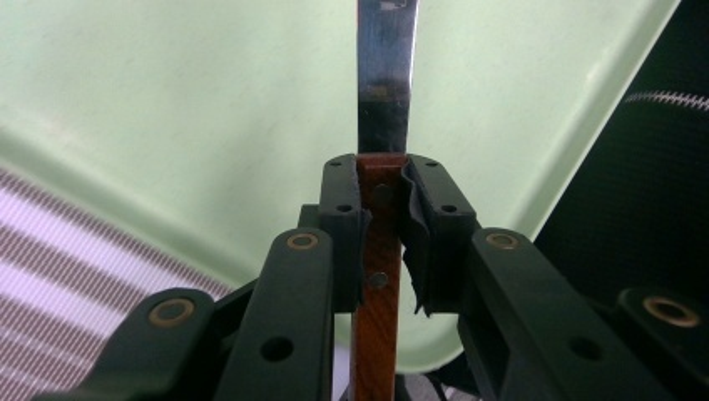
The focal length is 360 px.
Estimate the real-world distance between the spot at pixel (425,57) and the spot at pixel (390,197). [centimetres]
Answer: Around 9 cm.
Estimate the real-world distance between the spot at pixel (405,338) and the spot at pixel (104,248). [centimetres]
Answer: Around 13 cm.
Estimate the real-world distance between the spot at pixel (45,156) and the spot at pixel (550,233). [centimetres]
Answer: Around 23 cm.
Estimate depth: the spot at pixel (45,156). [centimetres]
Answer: Somewhere near 13 cm.
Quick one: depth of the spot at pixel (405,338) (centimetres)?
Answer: About 17 cm.
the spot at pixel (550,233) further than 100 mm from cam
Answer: yep
